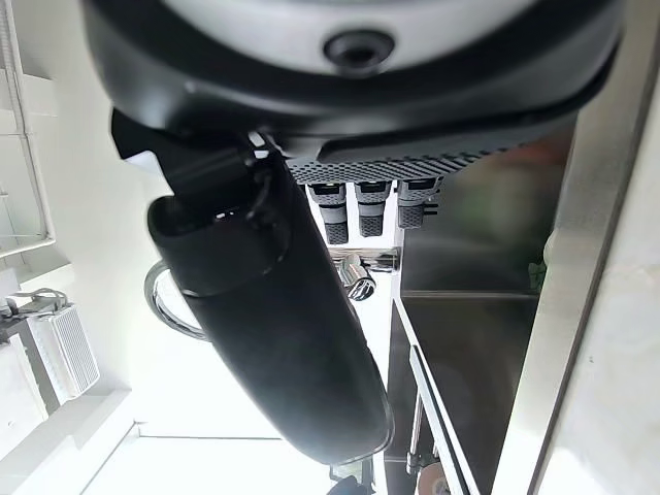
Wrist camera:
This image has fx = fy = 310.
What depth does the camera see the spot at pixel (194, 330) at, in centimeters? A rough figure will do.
~58 cm.

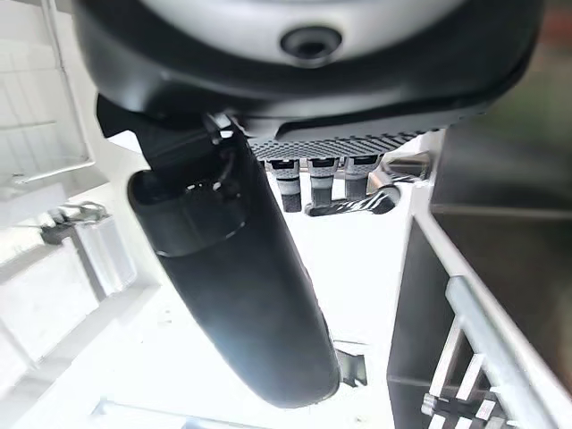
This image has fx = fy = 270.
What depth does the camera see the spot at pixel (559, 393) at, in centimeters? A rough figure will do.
~12 cm.

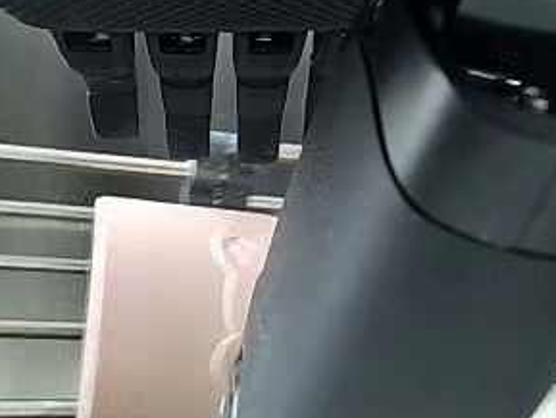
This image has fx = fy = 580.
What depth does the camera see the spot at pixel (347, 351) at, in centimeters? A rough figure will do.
~8 cm.

